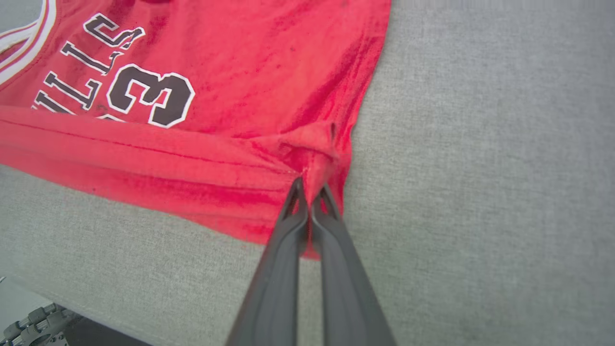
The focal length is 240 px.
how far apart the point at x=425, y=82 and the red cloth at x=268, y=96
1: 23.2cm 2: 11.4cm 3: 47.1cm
2: 11.4cm
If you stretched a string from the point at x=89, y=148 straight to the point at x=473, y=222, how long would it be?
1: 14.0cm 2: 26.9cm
2: 26.9cm
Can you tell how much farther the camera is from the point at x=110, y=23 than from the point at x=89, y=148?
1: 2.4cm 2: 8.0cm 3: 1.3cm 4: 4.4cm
4: 4.4cm
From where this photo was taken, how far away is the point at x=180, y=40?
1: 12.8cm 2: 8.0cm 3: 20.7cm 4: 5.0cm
3: 20.7cm
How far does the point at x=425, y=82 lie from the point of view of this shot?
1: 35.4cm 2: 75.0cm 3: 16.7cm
3: 16.7cm
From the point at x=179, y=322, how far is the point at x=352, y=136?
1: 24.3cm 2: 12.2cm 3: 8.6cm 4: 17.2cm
4: 17.2cm
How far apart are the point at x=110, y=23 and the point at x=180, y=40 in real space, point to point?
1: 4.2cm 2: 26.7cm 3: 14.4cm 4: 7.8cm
4: 7.8cm
